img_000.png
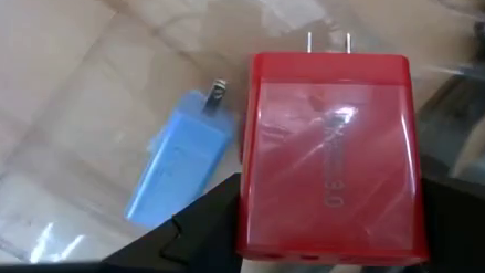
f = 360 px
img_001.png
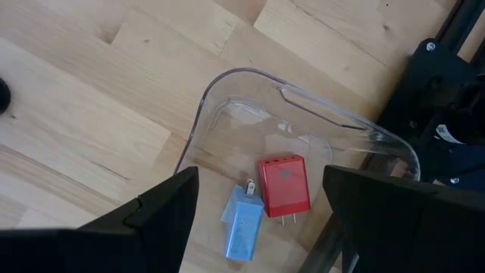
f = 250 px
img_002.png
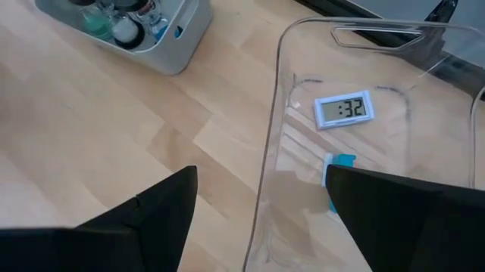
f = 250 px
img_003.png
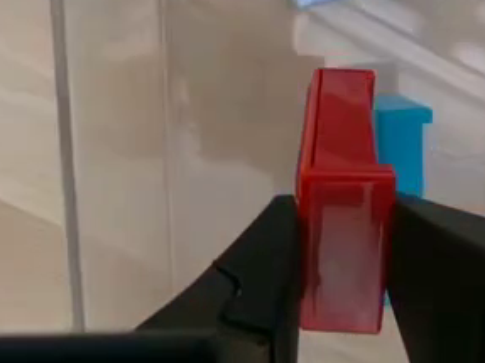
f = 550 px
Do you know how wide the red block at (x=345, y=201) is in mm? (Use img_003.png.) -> 17
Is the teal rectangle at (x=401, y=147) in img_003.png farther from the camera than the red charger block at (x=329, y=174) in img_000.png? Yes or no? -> Yes.
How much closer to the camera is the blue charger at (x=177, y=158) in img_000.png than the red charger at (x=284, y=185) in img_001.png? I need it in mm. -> 100
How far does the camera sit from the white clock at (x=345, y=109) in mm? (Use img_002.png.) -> 289
